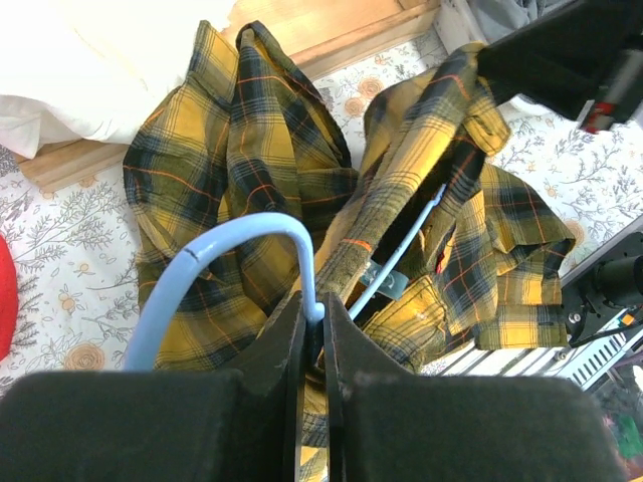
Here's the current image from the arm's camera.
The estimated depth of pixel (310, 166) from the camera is 0.48 metres.
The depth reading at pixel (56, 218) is 0.44 metres.
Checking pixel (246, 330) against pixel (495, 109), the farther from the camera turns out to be pixel (246, 330).
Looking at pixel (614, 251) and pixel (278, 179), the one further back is pixel (614, 251).
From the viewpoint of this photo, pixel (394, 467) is 0.03 metres away.
